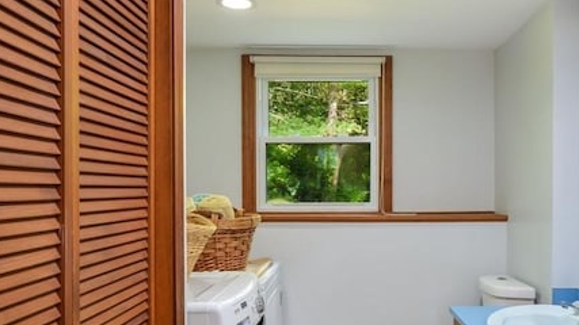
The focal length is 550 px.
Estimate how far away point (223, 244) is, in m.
2.492
